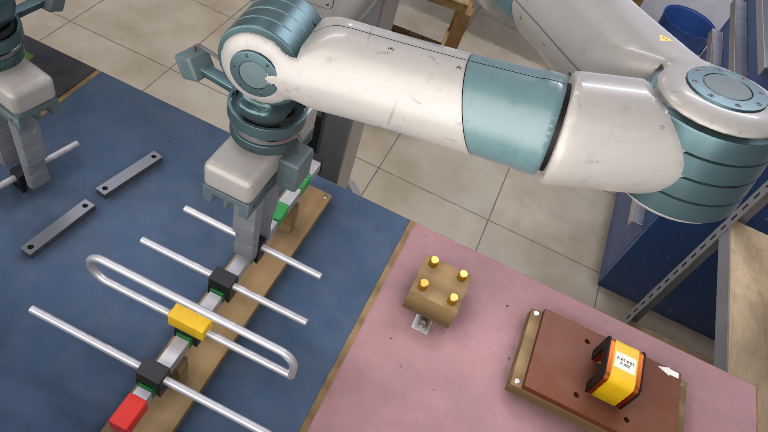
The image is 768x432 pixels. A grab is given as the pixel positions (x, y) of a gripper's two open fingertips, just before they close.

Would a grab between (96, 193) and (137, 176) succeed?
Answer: No

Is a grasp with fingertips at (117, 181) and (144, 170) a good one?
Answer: No

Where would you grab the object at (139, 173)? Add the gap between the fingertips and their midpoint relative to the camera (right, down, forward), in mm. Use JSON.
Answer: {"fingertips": [[120, 168], [141, 184]], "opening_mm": 38, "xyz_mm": [-333, -52, 818]}

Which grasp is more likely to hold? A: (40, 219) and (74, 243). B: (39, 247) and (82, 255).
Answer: A

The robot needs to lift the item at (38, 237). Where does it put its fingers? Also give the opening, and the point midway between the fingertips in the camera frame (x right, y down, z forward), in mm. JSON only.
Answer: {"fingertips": [[47, 222], [72, 238]], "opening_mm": 38, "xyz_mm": [-388, 17, 744]}

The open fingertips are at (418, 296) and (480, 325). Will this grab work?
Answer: No

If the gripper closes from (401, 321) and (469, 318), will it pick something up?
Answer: No

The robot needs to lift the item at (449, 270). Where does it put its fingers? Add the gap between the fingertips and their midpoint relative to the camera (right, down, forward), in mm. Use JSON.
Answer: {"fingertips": [[407, 276], [467, 305]], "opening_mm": 85, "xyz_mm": [68, 96, 793]}

